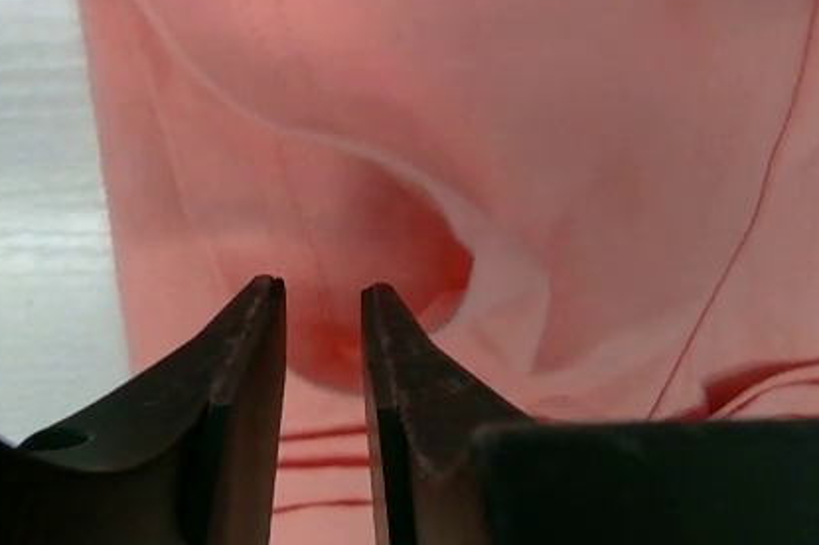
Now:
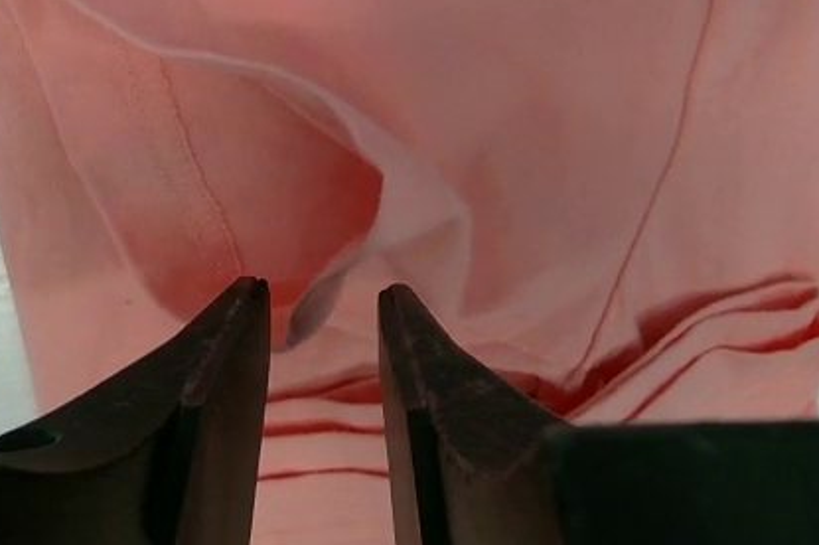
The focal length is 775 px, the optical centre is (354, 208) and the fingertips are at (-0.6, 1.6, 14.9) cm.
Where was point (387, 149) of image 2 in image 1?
[472, 214]
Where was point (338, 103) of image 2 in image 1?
[429, 172]
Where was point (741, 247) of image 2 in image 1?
[812, 322]
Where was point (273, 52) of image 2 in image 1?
[374, 121]
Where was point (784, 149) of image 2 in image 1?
out of view
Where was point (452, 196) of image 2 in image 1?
[531, 260]
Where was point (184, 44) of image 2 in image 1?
[294, 110]
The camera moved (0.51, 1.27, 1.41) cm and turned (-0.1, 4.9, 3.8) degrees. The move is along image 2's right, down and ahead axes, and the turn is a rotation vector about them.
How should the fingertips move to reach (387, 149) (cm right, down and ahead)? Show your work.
Match in image 1: (472, 214)
Lens distortion: small
Corrected for the turn = (472, 214) rotated by (0.1, -4.9, -3.8) degrees = (405, 207)
Shift in y = 207 − 149 = 58 px
Pixels from centre = 207 − 208 = -1 px
Depth = (focal length × move down − pixels from centre × move ahead) ÷ shift = (775 × 1.27 − (-1) × 1.41) ÷ 58 = (984.25 − (-1.41)) ÷ 58 = 985.66 ÷ 58 = 17.0 cm
Right of the camera = (x − centre x) × depth ÷ focal length = (387 − 354) × 17.0 ÷ 775 = 0.7 cm
Down from the camera = (y − centre y) × depth ÷ focal length = (149 − 208) × 17.0 ÷ 775 = -1.3 cm
From the fingertips = (right, down, depth) − fingertips = (0.7, -1.3, 17.0) − (-0.6, 1.6, 14.9) = (1.3, -2.9, 2.1) cm
Is that point where the fingertips would close? no
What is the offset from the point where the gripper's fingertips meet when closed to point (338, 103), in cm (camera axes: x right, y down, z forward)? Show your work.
Match in image 1: (429, 172)
Lens distortion: small
Corrected for the turn = (429, 172) rotated by (0.1, -4.9, -3.8) degrees = (360, 168)
Shift in y = 168 − 103 = 65 px
Pixels from centre = 168 − 208 = -40 px
Depth = (focal length × move down − pixels from centre × move ahead) ÷ shift = (775 × 1.27 − (-40) × 1.41) ÷ 65 = (984.25 − (-56.4)) ÷ 65 = 1040.65 ÷ 65 = 16.0 cm
Right of the camera = (x − centre x) × depth ÷ focal length = (338 − 354) × 16.0 ÷ 775 = -0.3 cm
Down from the camera = (y − centre y) × depth ÷ focal length = (103 − 208) × 16.0 ÷ 775 = -2.2 cm
From the fingertips = (right, down, depth) − fingertips = (-0.3, -2.2, 16.0) − (-0.6, 1.6, 14.9) = (0.3, -3.8, 1.1) cm
Is that point where the fingertips would close? no
